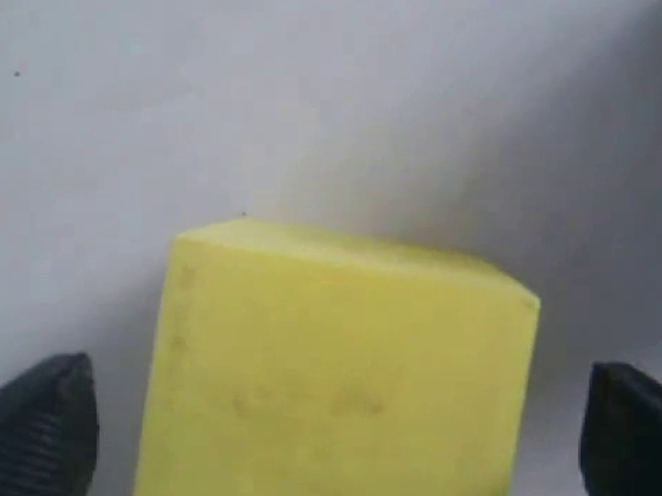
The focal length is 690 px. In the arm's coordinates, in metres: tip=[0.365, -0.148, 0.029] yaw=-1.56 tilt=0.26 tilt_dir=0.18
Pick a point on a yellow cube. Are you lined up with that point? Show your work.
Yellow cube: pixel (335, 402)
Going straight down, the gripper lands at: (349, 409)
Offset right in the picture ≈ -0.002 m
Offset up in the picture ≈ 0.005 m
Picture right, in the arm's axes = (cos(yaw), sin(yaw)) = (cos(-1.56), sin(-1.56)) = (0.011, -1.000)
Picture up, in the arm's axes = (-sin(yaw), cos(yaw)) = (1.000, 0.011)
Move = offset right · picture right + offset up · picture up = -0.002 · (0.011, -1.000) + 0.005 · (1.000, 0.011) = (0.005, 0.002) m
Goal = tip + move = (0.365, -0.148) + (0.005, 0.002) = (0.370, -0.146) m
Distance to move = √(0.005² + 0.002²) = 0.005 m
Lined up (within 0.02 m)? 0.005 < 0.02, so yes
